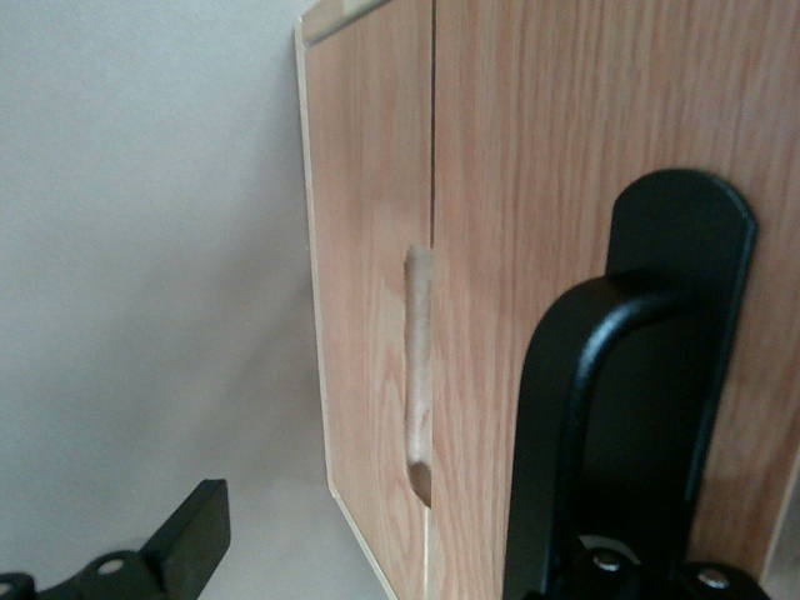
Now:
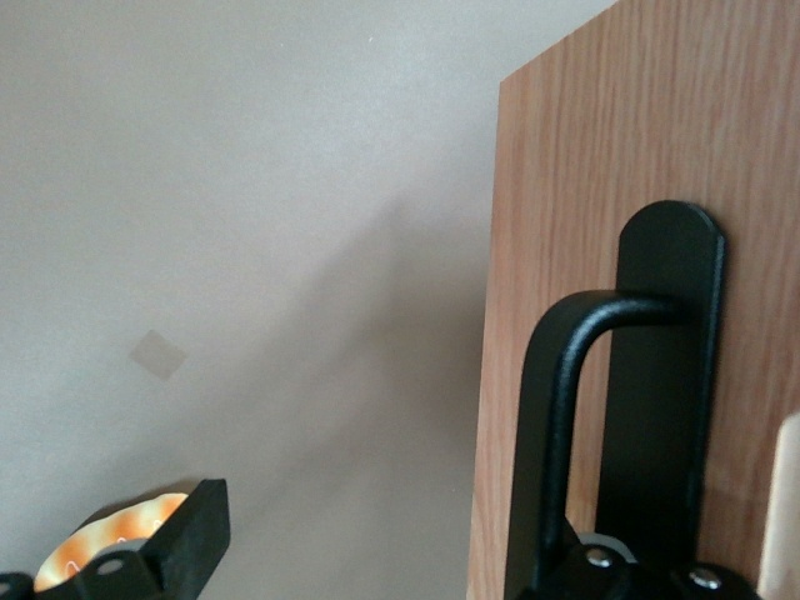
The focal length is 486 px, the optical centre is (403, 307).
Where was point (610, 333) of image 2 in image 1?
moved
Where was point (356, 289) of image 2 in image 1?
out of view
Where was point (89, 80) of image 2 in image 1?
out of view
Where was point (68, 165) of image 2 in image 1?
out of view
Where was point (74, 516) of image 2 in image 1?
out of view
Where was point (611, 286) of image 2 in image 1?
moved
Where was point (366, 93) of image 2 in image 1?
out of view
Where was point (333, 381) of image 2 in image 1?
out of view
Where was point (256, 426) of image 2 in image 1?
out of view
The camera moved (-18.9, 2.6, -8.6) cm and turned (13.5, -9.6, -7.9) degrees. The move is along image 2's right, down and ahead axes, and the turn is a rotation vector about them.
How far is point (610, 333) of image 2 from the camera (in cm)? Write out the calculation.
Same point in image 1: it moved, so can't triangulate
Depth ~ 12.8 cm
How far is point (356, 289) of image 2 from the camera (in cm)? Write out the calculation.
Same point in image 1: out of view, so can't triangulate
Depth ~ 35.5 cm
